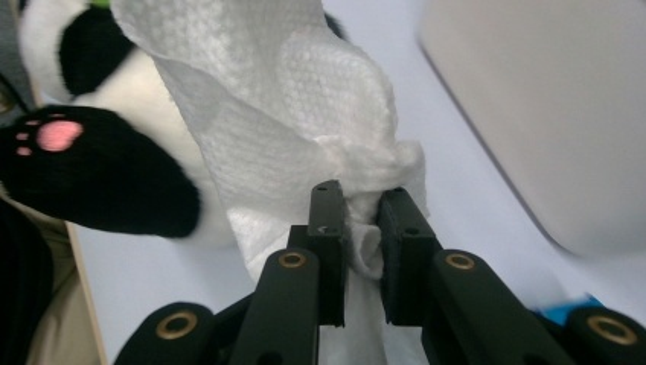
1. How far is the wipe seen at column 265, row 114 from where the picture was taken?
Estimated at 8.8cm.
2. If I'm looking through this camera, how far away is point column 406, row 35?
31.4cm, roughly.
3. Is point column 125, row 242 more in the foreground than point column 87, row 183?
no
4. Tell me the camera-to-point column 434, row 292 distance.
Close to 6.4cm.
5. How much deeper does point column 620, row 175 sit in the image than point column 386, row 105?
Close to 7.5cm.
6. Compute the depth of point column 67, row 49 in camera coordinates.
Estimated at 15.8cm.
